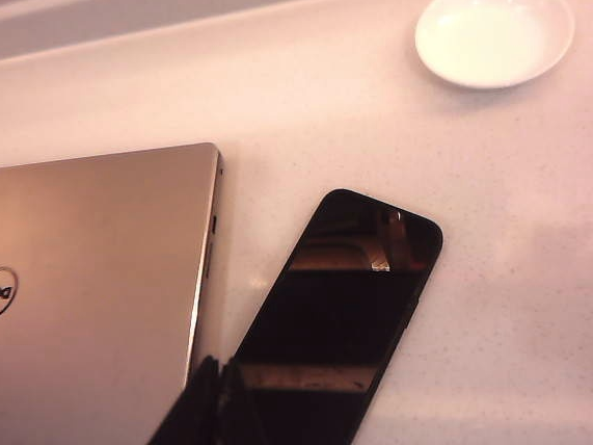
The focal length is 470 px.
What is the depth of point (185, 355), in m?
0.282
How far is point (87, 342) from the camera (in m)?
0.305
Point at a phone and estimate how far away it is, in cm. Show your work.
Position in the image: (344, 300)
Endpoints: (262, 302), (388, 362)
Size in the image = √((388 - 262)² + (362 - 302)²) = 140 px
True size ≈ 8.1 cm
Distance from the camera = focal length × true size / size in the image = 470 × 8.1 / 140 = 27.2 cm
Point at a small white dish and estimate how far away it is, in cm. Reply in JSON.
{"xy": [495, 29], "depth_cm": 34.9}
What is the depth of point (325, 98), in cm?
37.4
